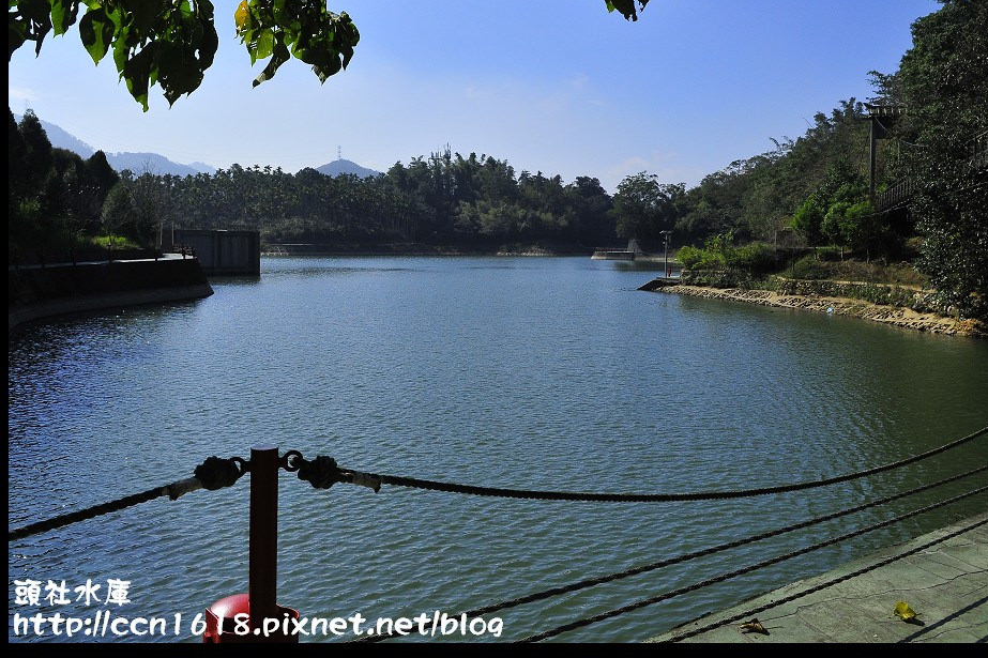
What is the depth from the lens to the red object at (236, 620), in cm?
274.8
